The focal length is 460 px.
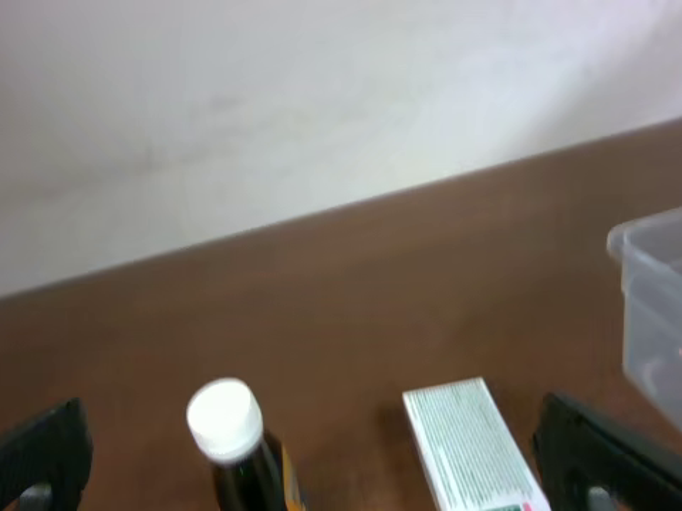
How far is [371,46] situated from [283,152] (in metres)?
0.17

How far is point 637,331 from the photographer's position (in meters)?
0.28

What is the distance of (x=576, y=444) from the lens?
0.273 ft

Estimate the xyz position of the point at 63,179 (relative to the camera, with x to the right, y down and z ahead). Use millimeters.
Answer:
(-363, -99, 580)

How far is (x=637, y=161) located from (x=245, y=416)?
1.959 ft

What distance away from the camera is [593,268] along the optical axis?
41.2 centimetres

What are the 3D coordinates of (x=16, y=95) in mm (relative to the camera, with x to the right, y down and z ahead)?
(-390, -192, 529)

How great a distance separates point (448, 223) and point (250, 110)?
0.922 ft

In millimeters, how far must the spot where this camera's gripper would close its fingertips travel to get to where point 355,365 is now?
279

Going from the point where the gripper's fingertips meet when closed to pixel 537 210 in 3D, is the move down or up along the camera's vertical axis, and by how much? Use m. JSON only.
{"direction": "up", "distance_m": 0.084}

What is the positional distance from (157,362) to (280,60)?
1.231 feet

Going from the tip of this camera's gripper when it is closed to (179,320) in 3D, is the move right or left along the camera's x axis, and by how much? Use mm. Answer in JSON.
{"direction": "left", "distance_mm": 166}

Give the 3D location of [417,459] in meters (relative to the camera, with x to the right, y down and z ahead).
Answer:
(0.046, 0.125, 0.285)

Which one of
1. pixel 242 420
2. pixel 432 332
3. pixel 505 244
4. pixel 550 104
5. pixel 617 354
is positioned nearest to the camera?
pixel 242 420

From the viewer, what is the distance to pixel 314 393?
349mm

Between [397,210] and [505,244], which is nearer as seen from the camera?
[505,244]

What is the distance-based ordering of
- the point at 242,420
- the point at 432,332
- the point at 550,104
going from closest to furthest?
the point at 242,420
the point at 432,332
the point at 550,104

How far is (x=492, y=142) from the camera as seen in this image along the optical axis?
0.64 m

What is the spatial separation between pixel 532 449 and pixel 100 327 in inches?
17.69

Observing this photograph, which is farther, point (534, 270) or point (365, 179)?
point (365, 179)

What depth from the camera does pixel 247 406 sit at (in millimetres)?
175

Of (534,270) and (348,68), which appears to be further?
(348,68)

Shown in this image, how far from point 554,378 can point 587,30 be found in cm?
48.5

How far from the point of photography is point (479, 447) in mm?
253

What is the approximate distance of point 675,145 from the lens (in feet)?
1.94

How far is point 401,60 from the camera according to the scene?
575 millimetres

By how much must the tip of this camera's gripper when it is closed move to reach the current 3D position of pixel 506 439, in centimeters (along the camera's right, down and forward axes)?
(9.6, 6.6, 16.0)
